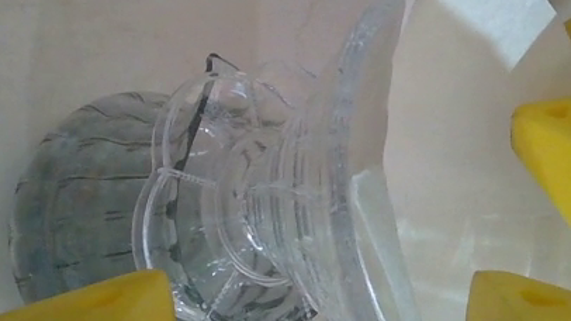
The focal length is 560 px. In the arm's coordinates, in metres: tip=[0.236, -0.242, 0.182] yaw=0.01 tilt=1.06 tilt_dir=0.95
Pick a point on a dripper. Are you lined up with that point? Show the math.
Dripper: at (355, 179)
Where the gripper would land if lowered vertically: (322, 298)
Gap right in the picture ≈ -0.002 m
Gap up in the picture ≈ 0.018 m
Picture right, in the arm's axes = (cos(yaw), sin(yaw)) = (cos(0.01), sin(0.01)) = (1.000, 0.010)
Picture up, in the arm's axes = (-sin(yaw), cos(yaw)) = (-0.010, 1.000)
Move = gap right · picture right + gap up · picture up = -0.002 · (1.000, 0.010) + 0.018 · (-0.010, 1.000) = (-0.002, 0.018) m
Target = tip + move = (0.236, -0.242) + (-0.002, 0.018) = (0.234, -0.224) m
Length of the move = √((-0.002)² + 0.018²) = 0.018 m
Lined up (within 0.02 m)? 0.018 < 0.02, so yes
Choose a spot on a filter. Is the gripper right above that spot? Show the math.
Filter: at (483, 28)
Where the gripper would land if lowered vertically: (322, 298)
Gap right in the picture ≈ 0.051 m
Gap up in the picture ≈ 0.063 m
Picture right, in the arm's axes = (cos(yaw), sin(yaw)) = (cos(0.01), sin(0.01)) = (1.000, 0.010)
Picture up, in the arm's axes = (-sin(yaw), cos(yaw)) = (-0.010, 1.000)
Move = gap right · picture right + gap up · picture up = 0.051 · (1.000, 0.010) + 0.063 · (-0.010, 1.000) = (0.050, 0.064) m
Target = tip + move = (0.236, -0.242) + (0.050, 0.064) = (0.286, -0.178) m
Length of the move = √(0.050² + 0.064²) = 0.081 m
Lined up (within 0.02 m)? 0.081 ≥ 0.02, so no
